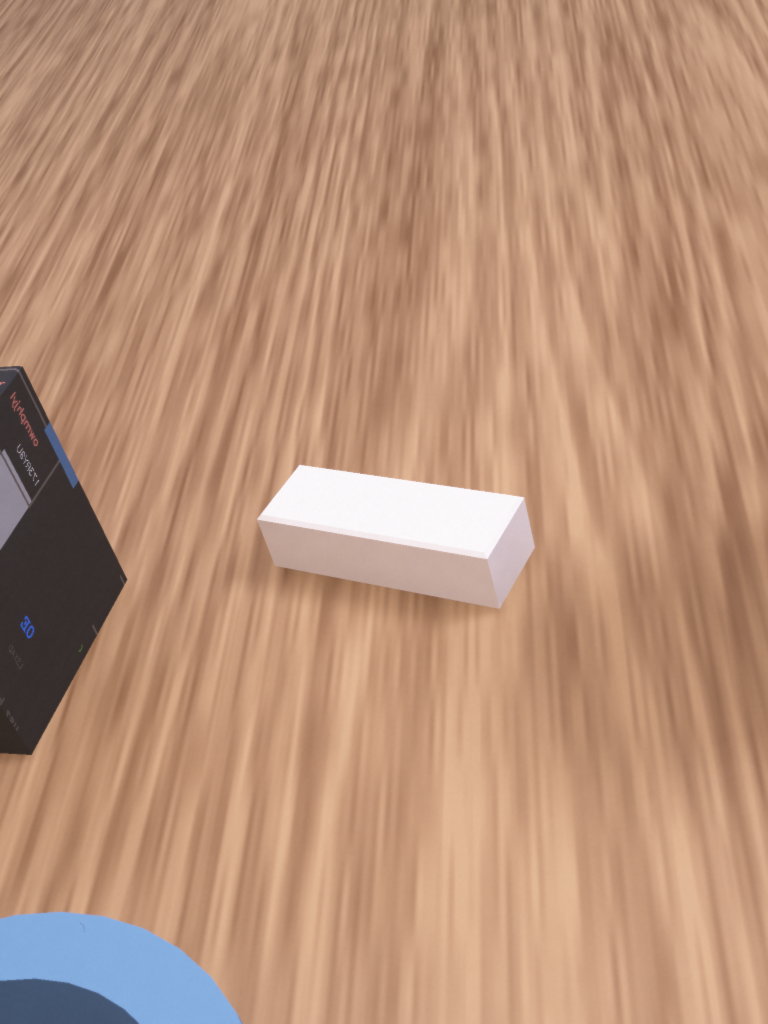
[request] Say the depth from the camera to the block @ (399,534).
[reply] About 0.340 m
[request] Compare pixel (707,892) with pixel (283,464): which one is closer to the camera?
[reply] Pixel (707,892)
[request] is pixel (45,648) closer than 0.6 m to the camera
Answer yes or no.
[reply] Yes
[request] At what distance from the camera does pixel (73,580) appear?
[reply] About 0.357 m
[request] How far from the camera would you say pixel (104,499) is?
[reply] About 0.419 m
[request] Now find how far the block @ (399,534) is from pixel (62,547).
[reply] About 0.092 m
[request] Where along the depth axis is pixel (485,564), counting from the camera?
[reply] About 0.328 m
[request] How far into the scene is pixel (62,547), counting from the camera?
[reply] About 0.352 m
